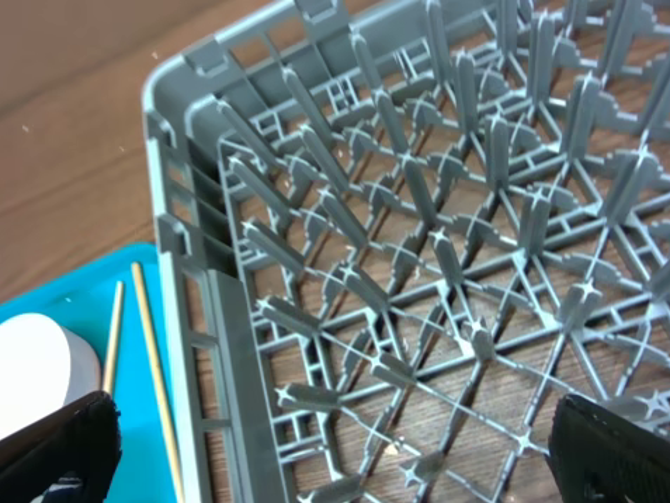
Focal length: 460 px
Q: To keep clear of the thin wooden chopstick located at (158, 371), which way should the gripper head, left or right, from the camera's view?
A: right
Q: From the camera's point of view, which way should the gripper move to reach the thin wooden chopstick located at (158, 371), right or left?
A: left
